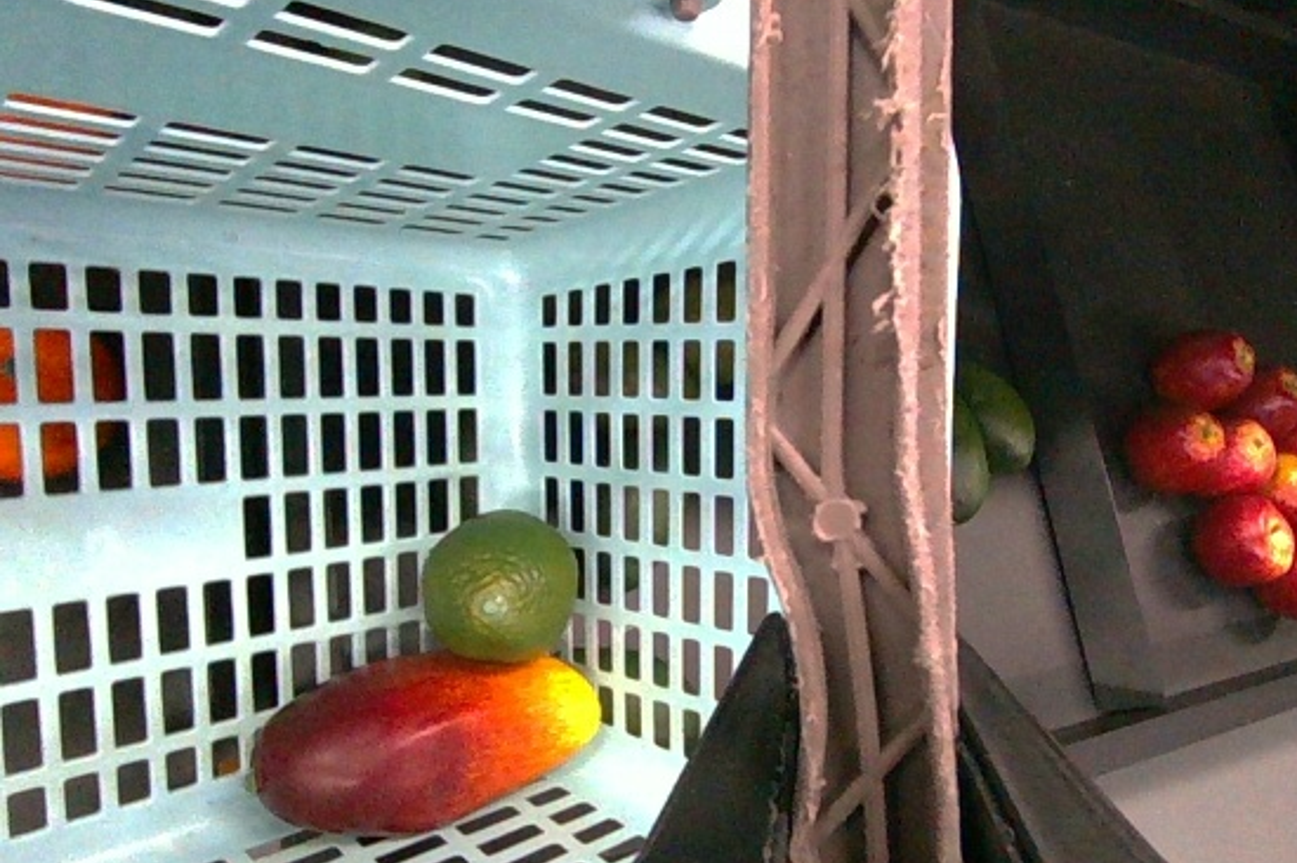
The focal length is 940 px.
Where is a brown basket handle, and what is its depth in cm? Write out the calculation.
Location: (857, 357)
Edges: (748, 453), (949, 452)
Apparent size = sqrt((949 - 748)^2 + (453 - 452)^2) = 201 px
Actual size ≈ 1.6 cm
Distance from the camera = focal length * actual size / apparent size = 940 * 1.6 / 201 = 7.5 cm
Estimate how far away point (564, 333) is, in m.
0.365
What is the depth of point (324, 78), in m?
0.200
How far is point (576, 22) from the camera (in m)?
0.185
